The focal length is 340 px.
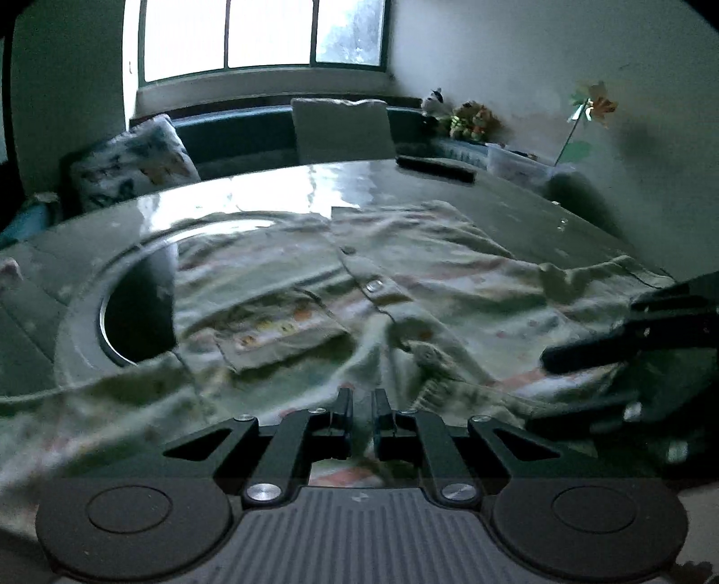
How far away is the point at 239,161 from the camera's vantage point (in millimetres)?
1616

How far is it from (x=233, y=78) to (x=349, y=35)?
1082 mm

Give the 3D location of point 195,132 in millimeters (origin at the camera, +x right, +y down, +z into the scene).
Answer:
(-894, -972, 1416)

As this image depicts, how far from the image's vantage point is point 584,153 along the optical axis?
1124 mm

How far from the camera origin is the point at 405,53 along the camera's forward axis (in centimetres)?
210.1

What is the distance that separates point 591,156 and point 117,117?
248.0 cm

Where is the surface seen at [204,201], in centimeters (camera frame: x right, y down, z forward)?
(-23.8, -17.1, 43.9)

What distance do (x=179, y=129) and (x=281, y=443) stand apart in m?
1.895

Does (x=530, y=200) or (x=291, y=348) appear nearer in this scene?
(x=291, y=348)

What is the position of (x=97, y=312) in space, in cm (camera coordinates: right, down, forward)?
(-24.2, -0.3, 23.2)

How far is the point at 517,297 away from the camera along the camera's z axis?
261 millimetres

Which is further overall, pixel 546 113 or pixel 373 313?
pixel 546 113

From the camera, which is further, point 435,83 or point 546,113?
point 435,83

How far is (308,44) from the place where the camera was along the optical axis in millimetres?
2024

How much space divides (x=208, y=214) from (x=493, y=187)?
0.504 metres

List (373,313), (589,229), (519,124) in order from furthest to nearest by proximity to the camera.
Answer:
(519,124) → (589,229) → (373,313)

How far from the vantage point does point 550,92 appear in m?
1.261

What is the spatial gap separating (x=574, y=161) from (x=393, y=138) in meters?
1.146

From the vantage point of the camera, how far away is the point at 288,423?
92 mm

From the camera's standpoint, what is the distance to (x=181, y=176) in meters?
1.315

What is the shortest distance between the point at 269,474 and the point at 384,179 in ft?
1.794

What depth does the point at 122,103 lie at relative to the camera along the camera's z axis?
1199 mm

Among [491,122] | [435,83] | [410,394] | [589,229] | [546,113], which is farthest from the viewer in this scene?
[435,83]
